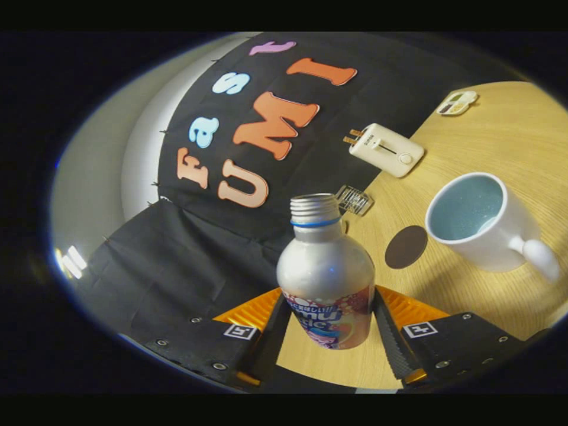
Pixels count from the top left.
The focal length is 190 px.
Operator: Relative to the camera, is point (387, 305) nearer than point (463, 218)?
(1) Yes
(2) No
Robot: (1)
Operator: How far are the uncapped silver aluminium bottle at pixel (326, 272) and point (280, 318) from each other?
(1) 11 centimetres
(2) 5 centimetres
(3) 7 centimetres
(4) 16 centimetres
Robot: (2)
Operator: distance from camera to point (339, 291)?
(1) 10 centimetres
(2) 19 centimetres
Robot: (1)
